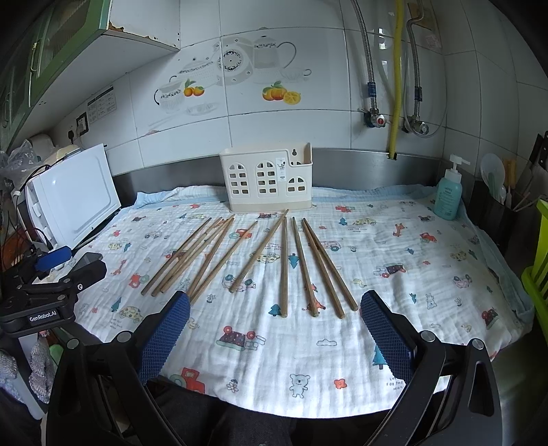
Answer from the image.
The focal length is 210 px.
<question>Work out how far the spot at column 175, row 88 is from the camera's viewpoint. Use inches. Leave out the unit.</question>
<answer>17.9</answer>
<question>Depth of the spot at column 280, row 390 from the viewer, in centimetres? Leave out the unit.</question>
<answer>16.5</answer>
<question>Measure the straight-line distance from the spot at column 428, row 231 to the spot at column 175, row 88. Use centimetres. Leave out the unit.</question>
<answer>74.0</answer>
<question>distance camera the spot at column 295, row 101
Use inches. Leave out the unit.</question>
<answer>18.4</answer>
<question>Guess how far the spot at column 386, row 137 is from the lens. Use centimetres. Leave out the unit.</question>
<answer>48.5</answer>
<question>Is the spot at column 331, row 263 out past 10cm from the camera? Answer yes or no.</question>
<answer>Yes.</answer>
